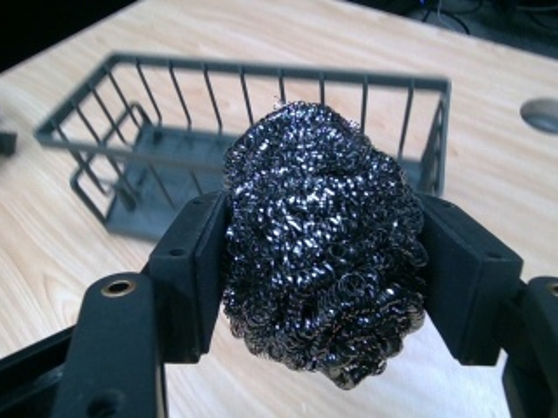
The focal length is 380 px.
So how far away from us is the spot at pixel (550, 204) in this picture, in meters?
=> 0.272 m
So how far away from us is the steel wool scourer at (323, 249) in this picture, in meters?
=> 0.078 m
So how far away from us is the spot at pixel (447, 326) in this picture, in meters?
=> 0.081 m
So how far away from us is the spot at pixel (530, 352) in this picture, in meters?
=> 0.064 m
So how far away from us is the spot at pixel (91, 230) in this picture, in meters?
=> 0.306 m
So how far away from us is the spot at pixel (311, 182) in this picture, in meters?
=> 0.085 m
